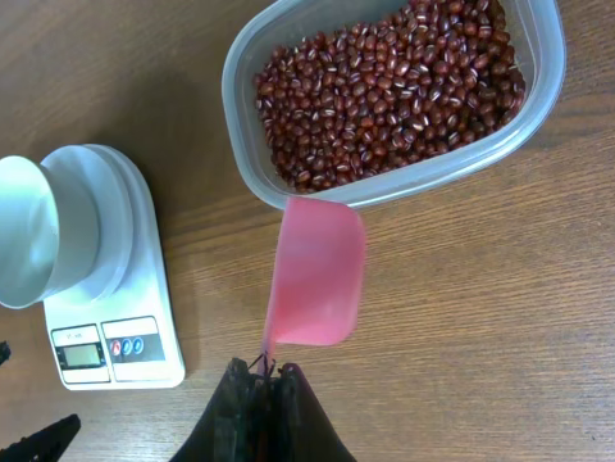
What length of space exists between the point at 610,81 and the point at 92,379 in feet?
1.454

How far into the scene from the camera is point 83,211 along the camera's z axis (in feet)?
1.032

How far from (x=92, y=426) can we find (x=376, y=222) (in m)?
0.346

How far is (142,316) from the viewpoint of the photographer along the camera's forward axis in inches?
13.26

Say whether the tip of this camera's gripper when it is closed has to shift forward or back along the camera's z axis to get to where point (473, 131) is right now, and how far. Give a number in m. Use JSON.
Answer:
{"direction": "forward", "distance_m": 0.122}

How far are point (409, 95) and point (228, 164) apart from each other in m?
0.156

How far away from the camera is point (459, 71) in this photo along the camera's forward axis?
221 millimetres

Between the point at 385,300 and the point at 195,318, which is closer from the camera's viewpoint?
the point at 385,300

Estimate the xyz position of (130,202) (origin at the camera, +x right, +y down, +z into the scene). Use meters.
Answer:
(-0.147, -0.024, 0.332)

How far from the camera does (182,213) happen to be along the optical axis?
1.139ft

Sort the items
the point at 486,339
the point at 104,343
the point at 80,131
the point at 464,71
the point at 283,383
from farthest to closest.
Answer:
1. the point at 80,131
2. the point at 104,343
3. the point at 486,339
4. the point at 464,71
5. the point at 283,383

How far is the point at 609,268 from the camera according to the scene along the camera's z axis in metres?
0.232

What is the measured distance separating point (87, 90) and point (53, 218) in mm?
173

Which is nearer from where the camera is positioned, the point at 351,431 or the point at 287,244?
the point at 287,244

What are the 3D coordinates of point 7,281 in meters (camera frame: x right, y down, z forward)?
(-0.257, 0.043, 0.333)

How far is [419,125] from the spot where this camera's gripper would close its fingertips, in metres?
0.170

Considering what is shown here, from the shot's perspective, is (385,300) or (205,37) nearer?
(385,300)

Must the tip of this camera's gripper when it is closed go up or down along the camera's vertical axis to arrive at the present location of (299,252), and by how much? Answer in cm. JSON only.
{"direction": "up", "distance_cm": 2.9}

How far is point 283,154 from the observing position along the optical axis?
248 mm

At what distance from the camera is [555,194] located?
0.241 meters

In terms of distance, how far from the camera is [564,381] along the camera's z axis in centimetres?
24.0

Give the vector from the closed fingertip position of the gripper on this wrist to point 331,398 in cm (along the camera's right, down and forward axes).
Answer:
(2.4, 8.3, 20.0)

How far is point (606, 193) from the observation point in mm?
232

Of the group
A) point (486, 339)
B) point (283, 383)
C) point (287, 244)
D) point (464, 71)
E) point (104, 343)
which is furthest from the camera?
point (104, 343)

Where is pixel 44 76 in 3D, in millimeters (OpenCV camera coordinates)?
(-285, -168, 425)

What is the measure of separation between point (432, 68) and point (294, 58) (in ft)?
0.261

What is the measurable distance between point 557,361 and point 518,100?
0.471 ft
